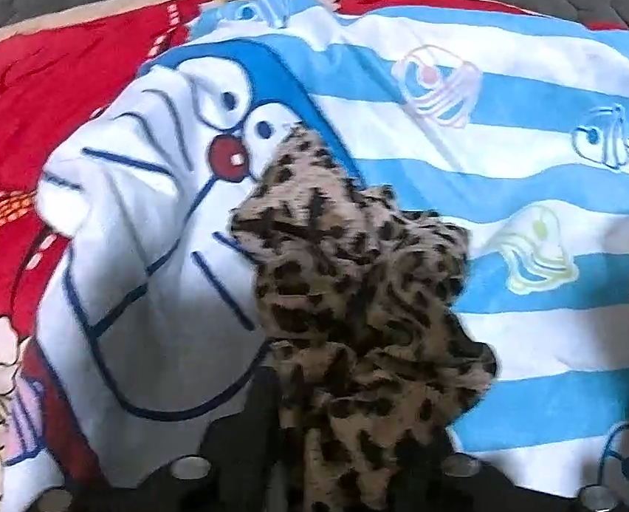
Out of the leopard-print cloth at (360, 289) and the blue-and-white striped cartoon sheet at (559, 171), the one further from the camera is the blue-and-white striped cartoon sheet.
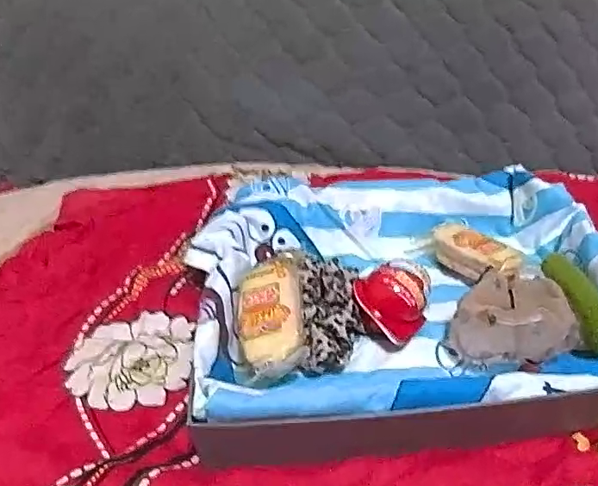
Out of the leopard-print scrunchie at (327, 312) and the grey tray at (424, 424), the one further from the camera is the leopard-print scrunchie.
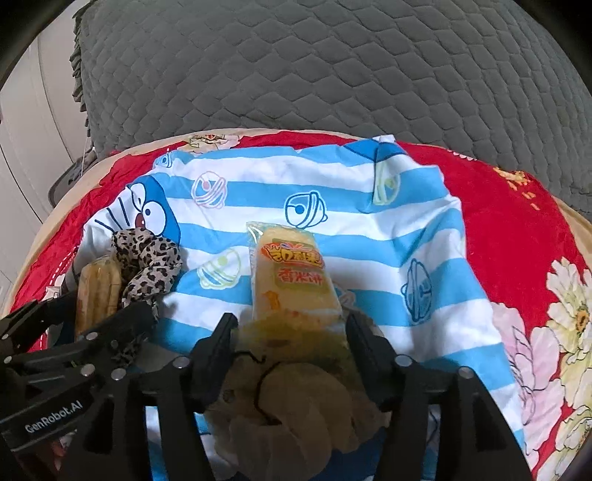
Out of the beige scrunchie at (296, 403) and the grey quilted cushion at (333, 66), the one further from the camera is the grey quilted cushion.
